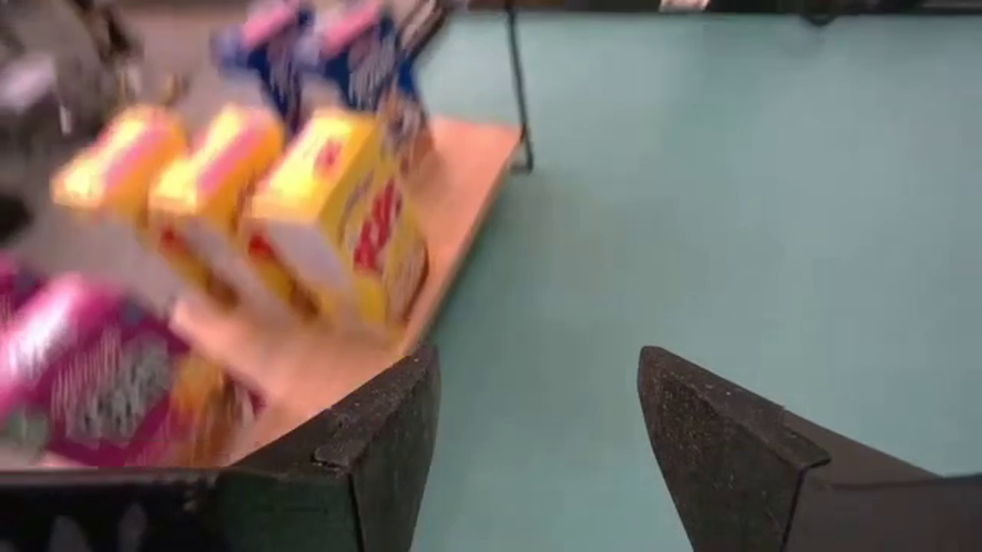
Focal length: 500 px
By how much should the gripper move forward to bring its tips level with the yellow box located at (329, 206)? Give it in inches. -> 5.2
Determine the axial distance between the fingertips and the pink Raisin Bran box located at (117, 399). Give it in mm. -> 94
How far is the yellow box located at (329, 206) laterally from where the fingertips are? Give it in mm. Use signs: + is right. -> -88
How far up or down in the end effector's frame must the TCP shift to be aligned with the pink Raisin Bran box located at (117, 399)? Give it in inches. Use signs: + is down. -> 2.8
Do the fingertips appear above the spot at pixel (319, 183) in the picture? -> no
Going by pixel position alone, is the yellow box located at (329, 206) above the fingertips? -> yes
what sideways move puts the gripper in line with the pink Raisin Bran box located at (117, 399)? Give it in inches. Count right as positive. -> -7.2
